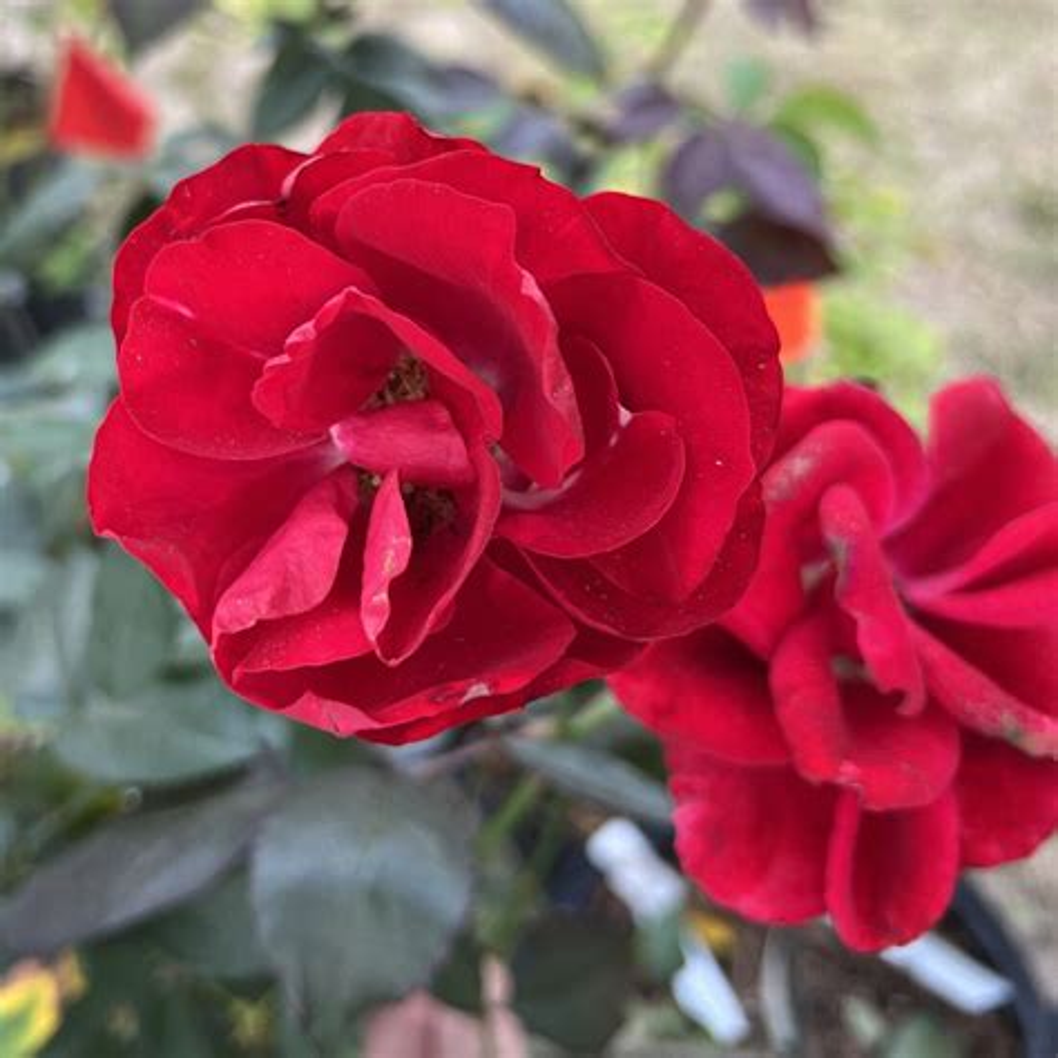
Prompt: Teleop here, how wide is the rose plant at 431,422 so I can set the jaws?
Response: 7.5cm.

Prompt: What's the distance from my viewpoint to the red rose petal at 440,668?
Response: 25.5cm.

Prompt: Ignore everything else; how wide is the green leaf at 360,891?
Response: 3.3cm.

Prompt: Tell me how far into the scene the rose plant at 431,422 sits, measured from the camera.
Response: 25.6cm.

